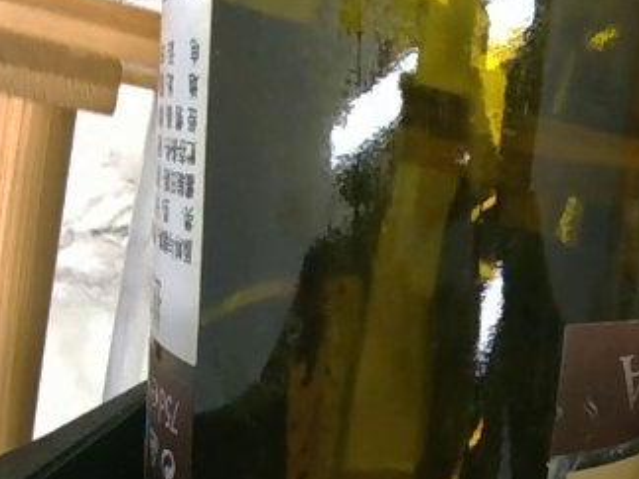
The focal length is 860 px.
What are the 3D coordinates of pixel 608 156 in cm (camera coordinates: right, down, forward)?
(2.9, -0.8, 8.3)

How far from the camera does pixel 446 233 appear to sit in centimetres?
8.2

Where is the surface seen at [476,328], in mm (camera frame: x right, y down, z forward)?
(16, 9, 83)

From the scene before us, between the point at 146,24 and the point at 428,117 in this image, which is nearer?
the point at 428,117

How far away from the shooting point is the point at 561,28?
0.261 ft

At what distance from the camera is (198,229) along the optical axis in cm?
8.9

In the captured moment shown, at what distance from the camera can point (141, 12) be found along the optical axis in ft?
0.472

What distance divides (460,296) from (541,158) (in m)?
0.016

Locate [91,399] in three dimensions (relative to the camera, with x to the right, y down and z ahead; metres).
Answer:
(-0.104, 0.075, 0.413)

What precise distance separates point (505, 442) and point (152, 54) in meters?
0.090

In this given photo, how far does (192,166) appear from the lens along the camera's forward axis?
0.089m

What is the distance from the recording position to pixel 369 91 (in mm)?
81

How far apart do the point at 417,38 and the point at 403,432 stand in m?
0.038

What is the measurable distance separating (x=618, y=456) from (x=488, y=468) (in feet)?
0.050

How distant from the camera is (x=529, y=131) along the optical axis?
0.265 feet

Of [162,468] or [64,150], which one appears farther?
[64,150]

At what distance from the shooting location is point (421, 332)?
0.083 m

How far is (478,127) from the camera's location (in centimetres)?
8.1

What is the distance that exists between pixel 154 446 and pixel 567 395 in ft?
0.152

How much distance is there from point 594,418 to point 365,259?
0.096 ft

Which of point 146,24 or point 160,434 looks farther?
point 146,24
